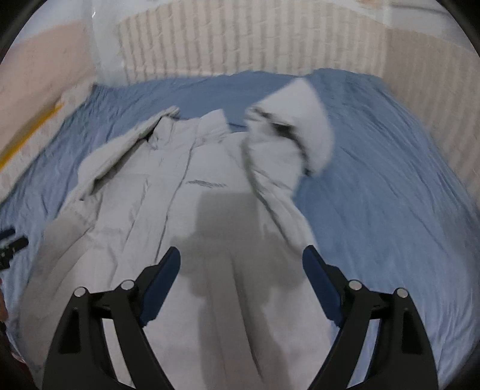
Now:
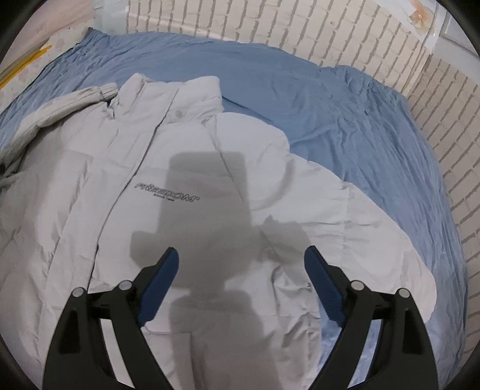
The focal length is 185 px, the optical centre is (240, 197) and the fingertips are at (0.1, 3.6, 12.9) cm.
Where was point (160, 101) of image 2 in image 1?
[188, 133]
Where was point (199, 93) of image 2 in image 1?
[212, 123]
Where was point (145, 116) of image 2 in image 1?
[181, 144]
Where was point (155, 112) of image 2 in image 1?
[187, 140]
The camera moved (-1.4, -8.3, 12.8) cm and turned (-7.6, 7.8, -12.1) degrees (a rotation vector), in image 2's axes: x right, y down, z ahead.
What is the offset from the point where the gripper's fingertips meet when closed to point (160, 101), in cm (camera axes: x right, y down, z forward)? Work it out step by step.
Same point in image 1: (188, 133)
Lens distortion: too large to triangulate
Depth: about 23.2 cm
Right of the camera: about -12.0 cm
Down from the camera: about -14.4 cm
From the fingertips = (right, down, depth) - fingertips = (-12.0, -14.4, 23.2) - (0.1, 3.6, 12.9) = (-12.1, -18.0, 10.3) cm
Between the fingers? no
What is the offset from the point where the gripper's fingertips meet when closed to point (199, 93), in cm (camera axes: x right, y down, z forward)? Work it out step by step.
Same point in image 1: (212, 123)
Lens distortion: too large to triangulate
Depth: about 25.2 cm
Right of the camera: about -6.5 cm
Down from the camera: about -16.4 cm
From the fingertips = (right, down, depth) - fingertips = (-6.5, -16.4, 25.2) - (0.1, 3.6, 12.9) = (-6.6, -20.0, 12.3) cm
Between the fingers? no
